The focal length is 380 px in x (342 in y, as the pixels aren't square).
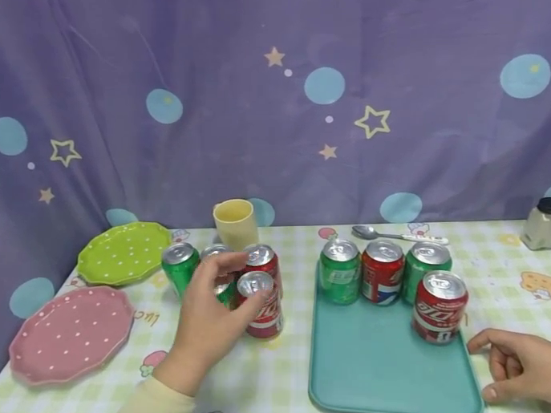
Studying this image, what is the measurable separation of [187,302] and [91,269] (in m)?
0.423

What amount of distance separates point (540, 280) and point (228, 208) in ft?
1.839

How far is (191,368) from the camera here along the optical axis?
0.410 metres

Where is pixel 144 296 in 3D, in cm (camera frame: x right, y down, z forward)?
(-24.3, 18.5, 71.1)

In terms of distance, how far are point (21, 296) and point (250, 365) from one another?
0.434 m

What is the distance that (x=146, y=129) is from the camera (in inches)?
29.34

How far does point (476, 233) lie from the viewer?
77.4cm

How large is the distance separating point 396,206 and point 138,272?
545 millimetres

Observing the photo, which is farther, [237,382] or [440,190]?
[440,190]

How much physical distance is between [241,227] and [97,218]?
36.1 cm

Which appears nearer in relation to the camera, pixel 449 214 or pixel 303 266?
pixel 303 266

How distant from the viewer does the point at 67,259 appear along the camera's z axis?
2.582 ft

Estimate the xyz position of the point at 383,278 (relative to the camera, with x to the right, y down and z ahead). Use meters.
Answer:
(0.167, 0.124, 0.602)

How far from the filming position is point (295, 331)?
615mm

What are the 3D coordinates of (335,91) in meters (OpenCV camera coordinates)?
(0.108, -0.234, 0.691)

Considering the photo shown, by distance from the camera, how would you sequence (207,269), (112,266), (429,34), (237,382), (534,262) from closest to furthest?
1. (207,269)
2. (237,382)
3. (429,34)
4. (534,262)
5. (112,266)

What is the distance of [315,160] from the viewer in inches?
30.50

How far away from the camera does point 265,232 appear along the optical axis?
0.831m

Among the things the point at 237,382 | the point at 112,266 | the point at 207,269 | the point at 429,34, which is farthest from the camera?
the point at 112,266

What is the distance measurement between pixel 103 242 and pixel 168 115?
350 millimetres

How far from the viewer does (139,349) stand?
2.019ft

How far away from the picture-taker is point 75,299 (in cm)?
69.7

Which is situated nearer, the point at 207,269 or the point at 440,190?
the point at 207,269
